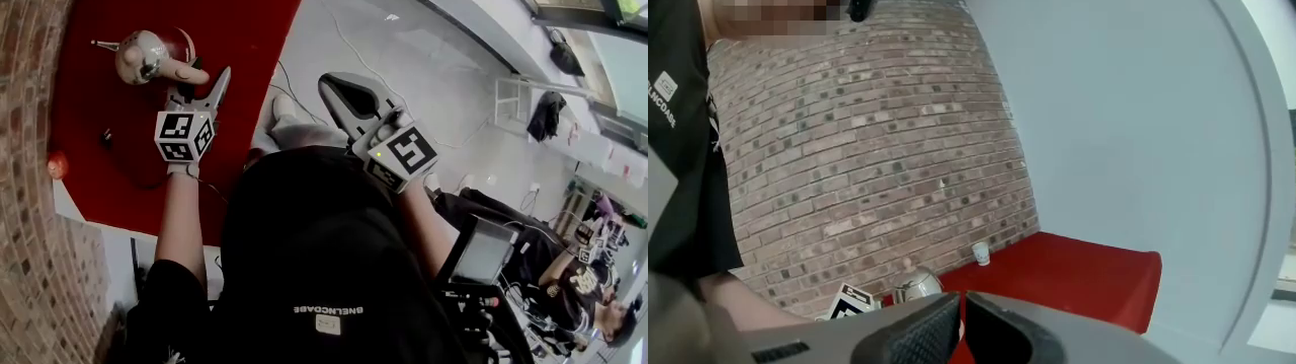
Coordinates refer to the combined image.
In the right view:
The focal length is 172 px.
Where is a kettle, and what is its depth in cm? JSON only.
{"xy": [918, 283], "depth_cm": 36.6}
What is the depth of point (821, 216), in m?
0.592
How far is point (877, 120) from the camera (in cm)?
66.4
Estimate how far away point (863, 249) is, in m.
0.657
